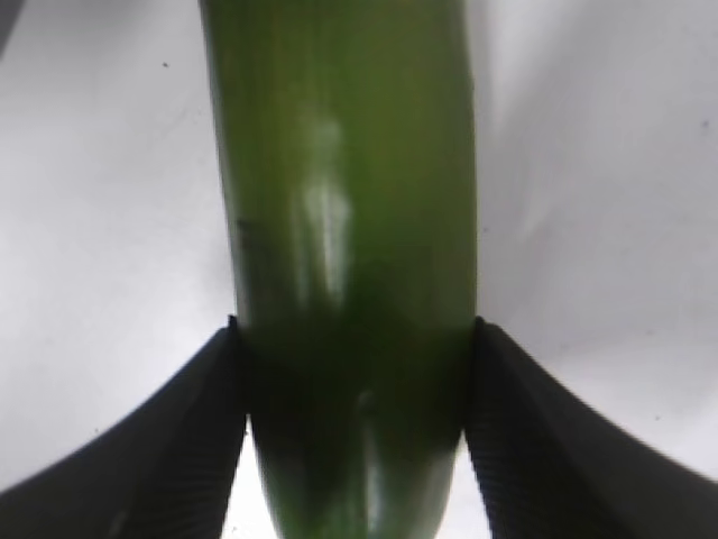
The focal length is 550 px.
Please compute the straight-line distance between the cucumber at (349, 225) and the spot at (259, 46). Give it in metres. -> Roughly 0.032 m in a straight line.
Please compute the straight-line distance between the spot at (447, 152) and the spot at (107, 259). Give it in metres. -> Roughly 0.099 m in a straight line.
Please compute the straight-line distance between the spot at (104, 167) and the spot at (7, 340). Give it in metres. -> Roughly 0.063 m in a straight line.
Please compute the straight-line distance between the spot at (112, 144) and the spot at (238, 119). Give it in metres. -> Roughly 0.060 m in a straight line.
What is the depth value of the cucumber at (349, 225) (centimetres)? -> Close to 9.3 cm.
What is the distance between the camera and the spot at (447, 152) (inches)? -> That's 3.9 in.
